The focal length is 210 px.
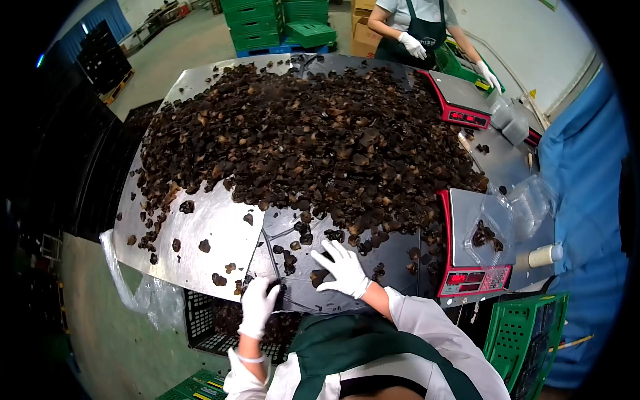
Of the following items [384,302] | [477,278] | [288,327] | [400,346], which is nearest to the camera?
[400,346]

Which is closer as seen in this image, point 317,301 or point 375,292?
point 375,292

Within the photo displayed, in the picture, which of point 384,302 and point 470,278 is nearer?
point 384,302

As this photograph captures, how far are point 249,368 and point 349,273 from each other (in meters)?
0.329

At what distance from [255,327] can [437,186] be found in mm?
635

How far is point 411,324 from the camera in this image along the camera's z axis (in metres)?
0.342

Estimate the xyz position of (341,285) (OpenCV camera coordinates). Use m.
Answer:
(0.050, 0.194, 0.470)

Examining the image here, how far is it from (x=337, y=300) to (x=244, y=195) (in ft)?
1.289

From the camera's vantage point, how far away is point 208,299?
889mm

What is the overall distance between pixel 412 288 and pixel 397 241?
0.480ft

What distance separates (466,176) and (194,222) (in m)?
0.947

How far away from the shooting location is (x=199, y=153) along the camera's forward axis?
1.999 ft

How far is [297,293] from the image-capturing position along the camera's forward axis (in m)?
0.514

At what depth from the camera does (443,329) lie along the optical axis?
0.296m

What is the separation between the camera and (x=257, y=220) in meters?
0.573

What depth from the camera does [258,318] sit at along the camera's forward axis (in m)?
0.374

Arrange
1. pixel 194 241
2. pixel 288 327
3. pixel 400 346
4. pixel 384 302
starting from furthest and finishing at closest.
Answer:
pixel 288 327
pixel 194 241
pixel 384 302
pixel 400 346

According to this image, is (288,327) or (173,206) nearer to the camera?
(173,206)

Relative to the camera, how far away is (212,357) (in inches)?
47.85

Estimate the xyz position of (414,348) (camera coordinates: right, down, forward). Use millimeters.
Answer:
(130, 199, 211)

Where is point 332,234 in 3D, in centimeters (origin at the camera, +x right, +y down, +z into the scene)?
(3.2, 8.1, 55.4)

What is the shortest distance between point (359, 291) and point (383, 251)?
0.147m

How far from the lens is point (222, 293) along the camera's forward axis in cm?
50.6
